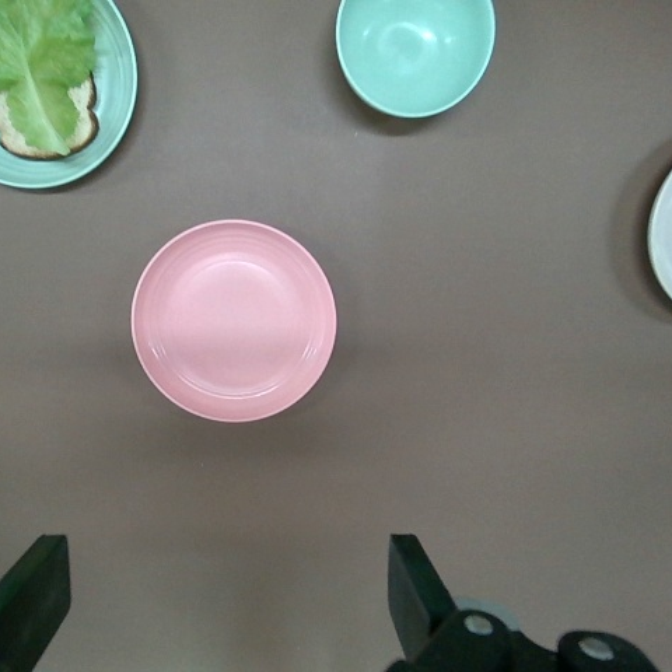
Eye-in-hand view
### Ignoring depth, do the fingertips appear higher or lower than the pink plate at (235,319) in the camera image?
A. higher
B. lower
B. lower

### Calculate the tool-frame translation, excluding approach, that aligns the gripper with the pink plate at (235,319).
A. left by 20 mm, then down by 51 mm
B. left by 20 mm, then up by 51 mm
B. left by 20 mm, then up by 51 mm

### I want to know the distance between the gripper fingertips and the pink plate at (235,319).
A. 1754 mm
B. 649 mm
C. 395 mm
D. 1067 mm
C. 395 mm

